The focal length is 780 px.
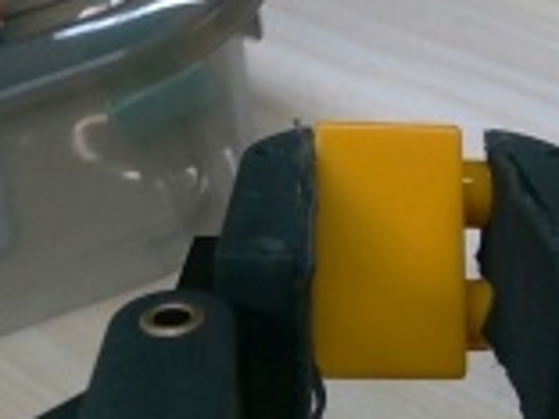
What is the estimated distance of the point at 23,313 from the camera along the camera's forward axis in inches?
8.68

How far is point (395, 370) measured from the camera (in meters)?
0.098

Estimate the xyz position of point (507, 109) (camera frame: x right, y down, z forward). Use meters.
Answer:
(0.074, -0.032, 0.245)

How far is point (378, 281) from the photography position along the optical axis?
100 millimetres

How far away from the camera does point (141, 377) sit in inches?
2.57

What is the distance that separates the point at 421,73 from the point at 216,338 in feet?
0.655

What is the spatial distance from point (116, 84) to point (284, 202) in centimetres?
4.1

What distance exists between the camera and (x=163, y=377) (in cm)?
6.5

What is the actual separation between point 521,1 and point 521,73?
30 millimetres

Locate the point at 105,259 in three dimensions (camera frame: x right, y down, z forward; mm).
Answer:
(-44, 13, 207)

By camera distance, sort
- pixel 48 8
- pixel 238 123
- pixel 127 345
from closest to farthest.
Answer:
pixel 127 345 < pixel 238 123 < pixel 48 8

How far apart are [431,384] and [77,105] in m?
0.137

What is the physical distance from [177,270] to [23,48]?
13.0 centimetres

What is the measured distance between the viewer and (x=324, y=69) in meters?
0.259

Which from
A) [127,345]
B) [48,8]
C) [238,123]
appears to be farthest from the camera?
[48,8]

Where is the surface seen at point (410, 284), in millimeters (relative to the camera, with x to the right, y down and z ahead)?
(17, 9, 99)

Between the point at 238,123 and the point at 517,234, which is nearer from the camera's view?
the point at 517,234

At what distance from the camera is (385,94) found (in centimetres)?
25.2

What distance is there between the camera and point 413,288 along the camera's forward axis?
0.324 feet

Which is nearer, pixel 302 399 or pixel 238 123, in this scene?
pixel 302 399

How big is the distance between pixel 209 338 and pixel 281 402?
13 millimetres

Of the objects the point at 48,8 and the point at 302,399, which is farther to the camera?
the point at 48,8

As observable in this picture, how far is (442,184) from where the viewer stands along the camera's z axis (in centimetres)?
10.0
